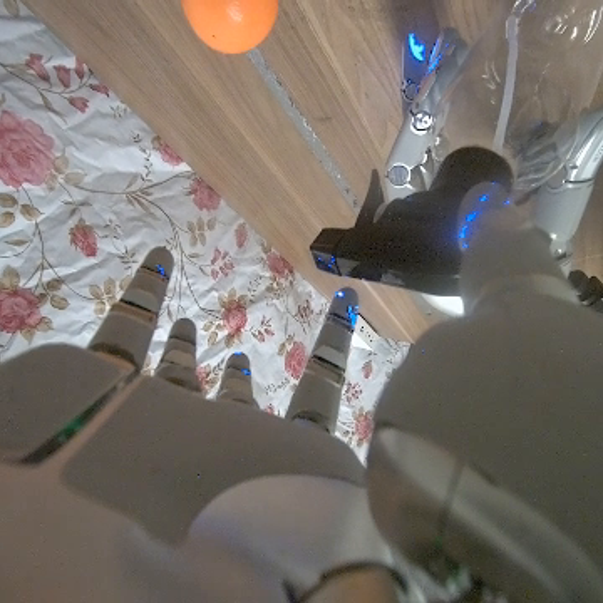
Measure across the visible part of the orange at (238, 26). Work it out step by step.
Real size ≈ 5.6 cm
Edge pixels: (193, 26), (270, 26)
Size in the image = 270 − 193 = 77 px
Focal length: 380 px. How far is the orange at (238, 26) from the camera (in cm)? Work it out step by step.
Distance = focal length × real size ÷ size in the image = 380 × 5.6 ÷ 77 = 27.6 cm
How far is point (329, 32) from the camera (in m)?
0.316
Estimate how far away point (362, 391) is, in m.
1.047
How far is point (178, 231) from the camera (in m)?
0.601
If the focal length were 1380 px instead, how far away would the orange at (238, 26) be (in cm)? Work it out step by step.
Distance = focal length × real size ÷ size in the image = 1380 × 5.6 ÷ 77 = 100.4 cm
